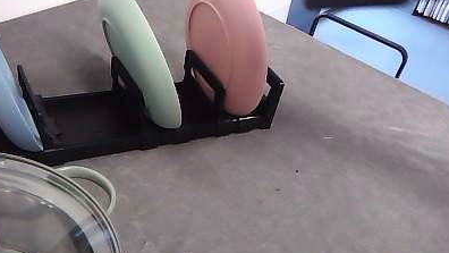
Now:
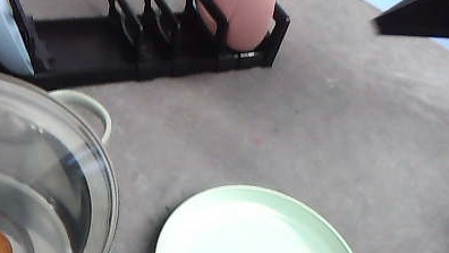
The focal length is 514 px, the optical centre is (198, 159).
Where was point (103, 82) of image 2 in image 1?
[109, 153]
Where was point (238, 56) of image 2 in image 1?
[237, 120]
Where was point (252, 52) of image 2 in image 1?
[250, 116]
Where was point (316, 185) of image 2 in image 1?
[321, 242]
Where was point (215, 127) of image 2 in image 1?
[219, 190]
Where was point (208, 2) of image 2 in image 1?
[205, 72]
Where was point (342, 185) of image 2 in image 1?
[347, 241]
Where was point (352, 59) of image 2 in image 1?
[347, 116]
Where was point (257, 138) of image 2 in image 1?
[260, 199]
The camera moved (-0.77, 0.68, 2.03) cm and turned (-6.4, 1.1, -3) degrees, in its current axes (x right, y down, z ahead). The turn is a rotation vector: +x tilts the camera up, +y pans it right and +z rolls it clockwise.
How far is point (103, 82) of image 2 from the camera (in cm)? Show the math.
Same point in image 1: (109, 153)
Lens distortion: small
With the camera's turn undone = (109, 153) rotated by (6.4, -1.1, 3) degrees = (100, 90)
Parallax in y = 90 - 82 = 8 px, too small to triangulate
Depth ~ 63.2 cm
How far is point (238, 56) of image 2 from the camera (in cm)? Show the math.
Same point in image 1: (237, 120)
Lens distortion: small
With the camera's turn undone = (237, 120) rotated by (6.4, -1.1, 3) degrees = (231, 64)
Parallax in y = 64 - 56 = 8 px, too small to triangulate
Depth ~ 70.0 cm
